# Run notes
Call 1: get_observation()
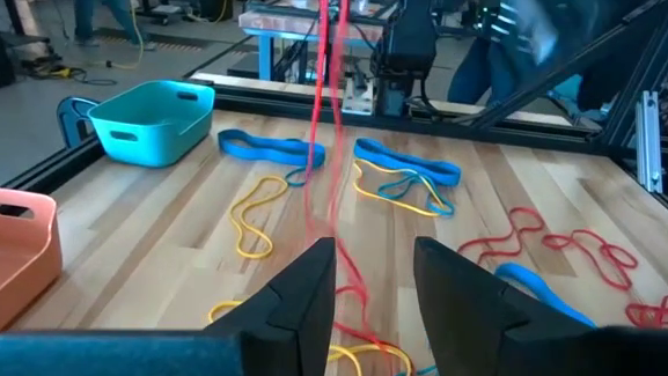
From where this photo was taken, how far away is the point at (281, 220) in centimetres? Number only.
39.2
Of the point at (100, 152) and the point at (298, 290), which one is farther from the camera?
point at (100, 152)
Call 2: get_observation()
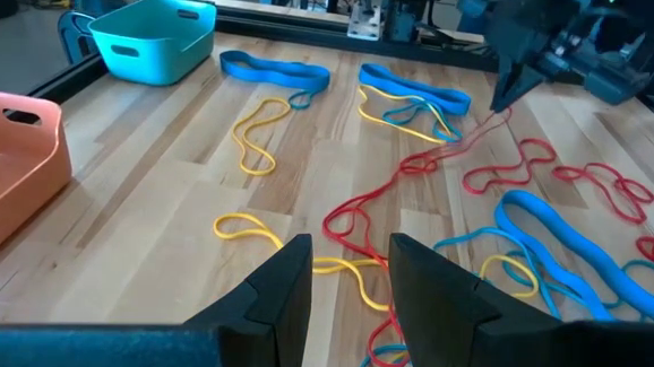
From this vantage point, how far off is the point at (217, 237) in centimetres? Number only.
27.1
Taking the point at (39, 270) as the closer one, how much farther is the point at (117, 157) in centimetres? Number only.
9.4
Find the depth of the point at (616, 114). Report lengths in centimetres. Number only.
49.7
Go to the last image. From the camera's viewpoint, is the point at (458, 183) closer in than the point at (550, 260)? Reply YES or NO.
NO.
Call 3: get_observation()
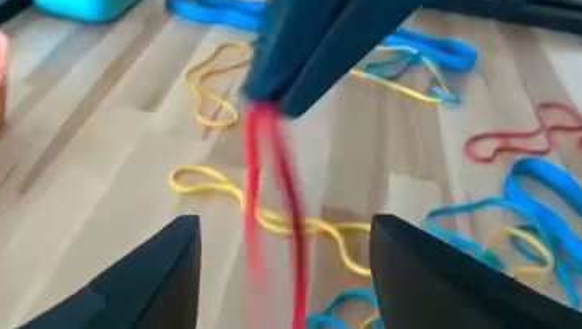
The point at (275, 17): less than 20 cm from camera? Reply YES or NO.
YES.
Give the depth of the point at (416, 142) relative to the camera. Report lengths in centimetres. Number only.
41.7
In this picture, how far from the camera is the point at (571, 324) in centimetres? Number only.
6.7
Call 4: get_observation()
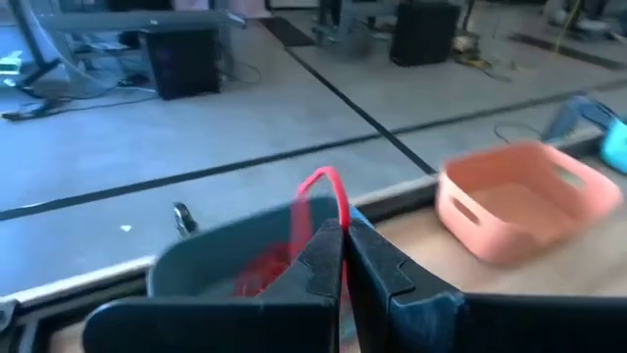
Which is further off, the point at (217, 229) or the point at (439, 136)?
point at (439, 136)
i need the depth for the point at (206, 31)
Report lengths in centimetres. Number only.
232.6
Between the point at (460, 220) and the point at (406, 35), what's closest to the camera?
point at (460, 220)
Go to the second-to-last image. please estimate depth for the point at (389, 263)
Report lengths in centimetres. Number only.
9.8
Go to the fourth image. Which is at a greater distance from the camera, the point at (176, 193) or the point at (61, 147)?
point at (61, 147)
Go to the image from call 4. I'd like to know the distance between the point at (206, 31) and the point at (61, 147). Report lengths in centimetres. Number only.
123.2
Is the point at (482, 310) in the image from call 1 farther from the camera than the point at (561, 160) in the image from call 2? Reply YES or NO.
NO.
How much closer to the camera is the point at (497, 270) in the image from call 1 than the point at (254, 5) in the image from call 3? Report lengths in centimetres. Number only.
21.2
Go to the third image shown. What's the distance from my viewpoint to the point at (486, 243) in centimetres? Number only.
34.0
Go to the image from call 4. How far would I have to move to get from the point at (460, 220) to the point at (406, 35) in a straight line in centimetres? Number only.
330.7
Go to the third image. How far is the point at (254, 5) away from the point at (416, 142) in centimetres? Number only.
24.4
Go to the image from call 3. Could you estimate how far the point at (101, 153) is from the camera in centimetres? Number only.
34.9
